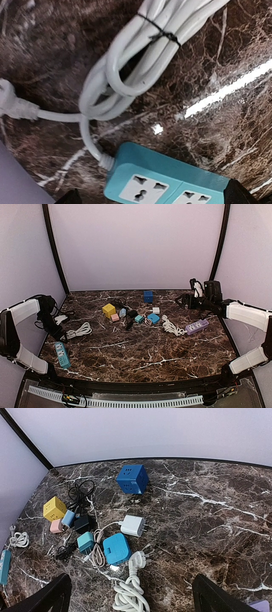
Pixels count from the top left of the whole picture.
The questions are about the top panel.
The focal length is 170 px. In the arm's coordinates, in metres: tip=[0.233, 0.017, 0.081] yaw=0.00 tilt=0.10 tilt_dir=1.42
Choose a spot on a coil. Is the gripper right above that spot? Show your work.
Coil: pixel (149, 46)
Spot straight below the gripper: (143, 160)
Offset right in the image: about 0.006 m
Offset up in the image: about 0.084 m
Image right, in the arm's axes = (cos(yaw), sin(yaw)) = (cos(0.00), sin(0.00)) = (1.000, 0.000)
Image up, in the arm's axes = (-sin(yaw), cos(yaw)) = (0.000, 1.000)
Move = offset right * image right + offset up * image up = 0.006 * (1.000, 0.000) + 0.084 * (0.000, 1.000) = (0.006, 0.084) m
New position = tip + move = (0.233, 0.017) + (0.006, 0.084) = (0.239, 0.101) m
Length of the move = sqrt(0.006^2 + 0.084^2) = 0.084 m
Lined up (within 0.02 m)? 0.084 >= 0.02, so no
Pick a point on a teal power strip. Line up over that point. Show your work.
Teal power strip: pixel (167, 184)
Spot straight below the gripper: (143, 160)
Offset right in the image: about 0.020 m
Offset up in the image: about -0.023 m
Image right, in the arm's axes = (cos(yaw), sin(yaw)) = (cos(0.00), sin(0.00)) = (1.000, 0.000)
Image up, in the arm's axes = (-sin(yaw), cos(yaw)) = (0.000, 1.000)
Move = offset right * image right + offset up * image up = 0.020 * (1.000, 0.000) + (-0.023) * (0.000, 1.000) = (0.020, -0.023) m
New position = tip + move = (0.233, 0.017) + (0.020, -0.023) = (0.253, -0.006) m
Length of the move = sqrt(0.020^2 + (-0.023)^2) = 0.030 m
Already lined up (within 0.02 m)? 0.030 >= 0.02, so no
